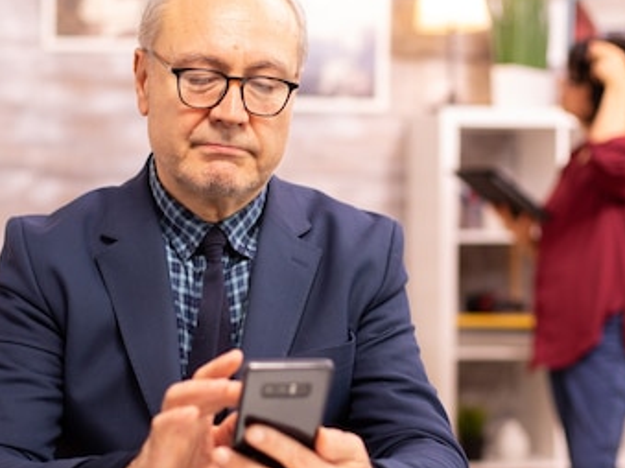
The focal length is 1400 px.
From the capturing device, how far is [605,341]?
3838 millimetres

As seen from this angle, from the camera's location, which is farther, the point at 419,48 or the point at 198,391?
the point at 419,48

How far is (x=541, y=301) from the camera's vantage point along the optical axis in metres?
3.98

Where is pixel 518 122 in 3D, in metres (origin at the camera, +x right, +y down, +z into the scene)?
(0.65, -0.35, 4.44)

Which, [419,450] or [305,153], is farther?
[305,153]

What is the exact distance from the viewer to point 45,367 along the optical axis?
5.55 feet

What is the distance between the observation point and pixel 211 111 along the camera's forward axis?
176cm

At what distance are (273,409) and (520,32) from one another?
3603mm

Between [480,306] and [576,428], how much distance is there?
0.82 meters

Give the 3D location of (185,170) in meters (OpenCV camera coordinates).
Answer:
(-0.16, -0.08, 1.78)

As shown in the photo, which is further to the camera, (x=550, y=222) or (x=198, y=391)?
(x=550, y=222)

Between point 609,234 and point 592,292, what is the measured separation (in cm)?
16

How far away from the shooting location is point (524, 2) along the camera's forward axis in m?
4.64

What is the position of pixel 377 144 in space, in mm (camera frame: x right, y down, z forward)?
(217, -301, 4719)

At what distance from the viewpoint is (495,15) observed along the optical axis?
4.74 metres

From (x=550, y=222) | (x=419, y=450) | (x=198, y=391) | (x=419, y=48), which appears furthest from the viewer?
(x=419, y=48)

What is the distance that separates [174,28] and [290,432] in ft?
2.34

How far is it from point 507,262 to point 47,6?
177cm

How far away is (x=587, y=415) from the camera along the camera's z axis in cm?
382

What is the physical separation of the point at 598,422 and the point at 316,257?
2.18 metres

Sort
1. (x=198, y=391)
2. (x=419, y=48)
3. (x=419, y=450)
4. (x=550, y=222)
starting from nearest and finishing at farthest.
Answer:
(x=198, y=391) → (x=419, y=450) → (x=550, y=222) → (x=419, y=48)

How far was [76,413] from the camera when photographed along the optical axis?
169cm

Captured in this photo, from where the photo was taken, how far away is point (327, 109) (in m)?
4.66
